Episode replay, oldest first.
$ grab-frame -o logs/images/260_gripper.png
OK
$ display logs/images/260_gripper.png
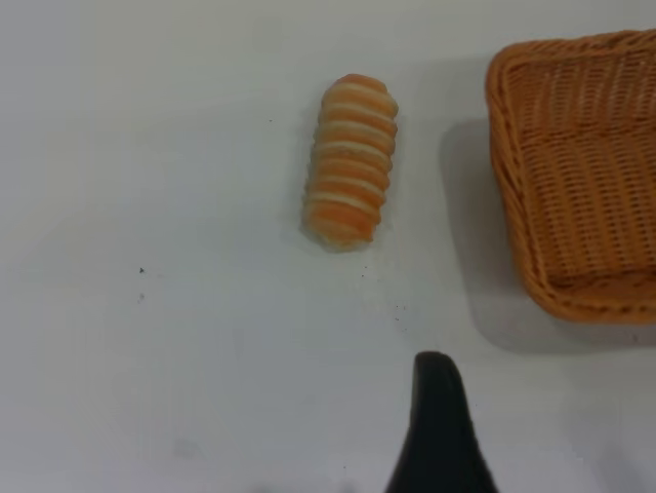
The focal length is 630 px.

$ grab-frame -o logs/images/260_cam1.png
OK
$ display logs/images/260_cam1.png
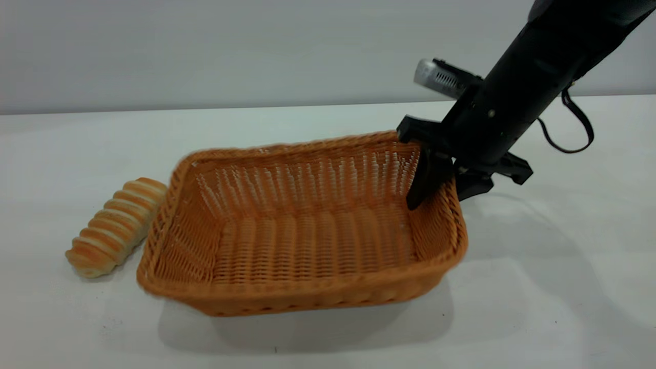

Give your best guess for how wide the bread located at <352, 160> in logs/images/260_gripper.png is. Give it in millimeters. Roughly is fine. The bread located at <352, 160> in logs/images/260_gripper.png has a width of 65 mm.
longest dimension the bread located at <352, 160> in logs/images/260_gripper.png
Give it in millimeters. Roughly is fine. A ruler laid along the bread located at <352, 160> in logs/images/260_gripper.png would read about 147 mm.
